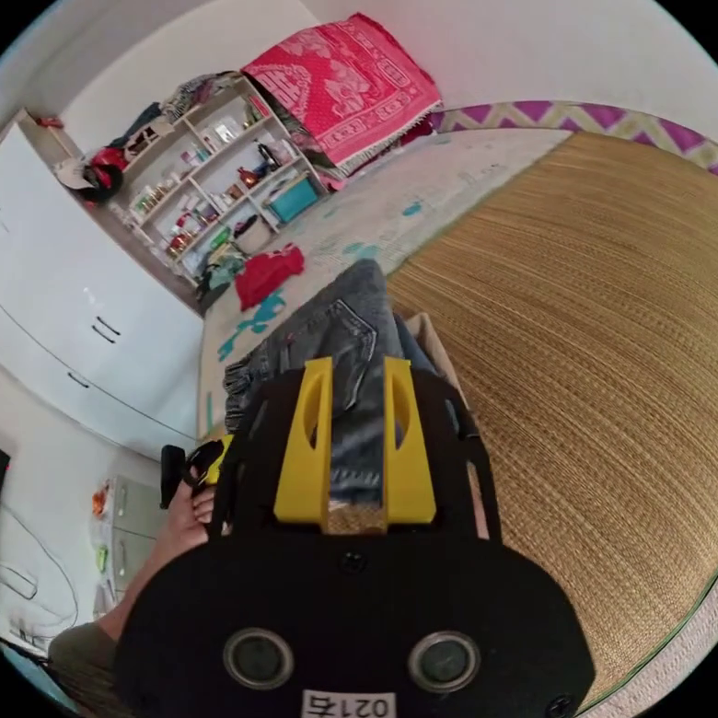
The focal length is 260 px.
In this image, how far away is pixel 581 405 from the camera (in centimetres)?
35.7

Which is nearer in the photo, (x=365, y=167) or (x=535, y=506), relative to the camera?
(x=535, y=506)

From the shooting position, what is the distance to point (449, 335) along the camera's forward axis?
589 mm

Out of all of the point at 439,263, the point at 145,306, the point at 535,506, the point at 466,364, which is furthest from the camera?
the point at 145,306

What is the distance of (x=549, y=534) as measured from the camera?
0.921ft

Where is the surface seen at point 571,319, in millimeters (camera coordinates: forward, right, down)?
(443, 450, -84)

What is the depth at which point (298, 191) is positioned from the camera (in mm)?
1941

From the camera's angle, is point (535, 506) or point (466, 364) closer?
point (535, 506)

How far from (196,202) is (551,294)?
2512 mm

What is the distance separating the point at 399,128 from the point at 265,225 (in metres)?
1.352

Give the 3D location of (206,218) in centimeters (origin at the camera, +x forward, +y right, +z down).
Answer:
(178.6, -127.5, -117.5)

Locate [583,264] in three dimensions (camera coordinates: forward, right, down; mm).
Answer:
(483, 560, -237)

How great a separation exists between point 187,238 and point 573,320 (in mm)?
2514

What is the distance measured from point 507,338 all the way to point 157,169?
2.650 metres

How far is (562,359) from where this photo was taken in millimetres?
416

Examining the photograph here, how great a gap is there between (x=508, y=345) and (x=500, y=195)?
2.298 ft

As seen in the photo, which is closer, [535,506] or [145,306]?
[535,506]

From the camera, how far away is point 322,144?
4.864 ft

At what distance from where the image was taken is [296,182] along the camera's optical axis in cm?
189.4

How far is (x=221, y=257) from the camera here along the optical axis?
190.6cm

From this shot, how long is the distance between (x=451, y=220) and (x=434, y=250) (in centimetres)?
18.8

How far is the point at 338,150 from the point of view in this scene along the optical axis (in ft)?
5.030

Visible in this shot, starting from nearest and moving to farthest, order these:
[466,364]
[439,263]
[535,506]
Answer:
1. [535,506]
2. [466,364]
3. [439,263]
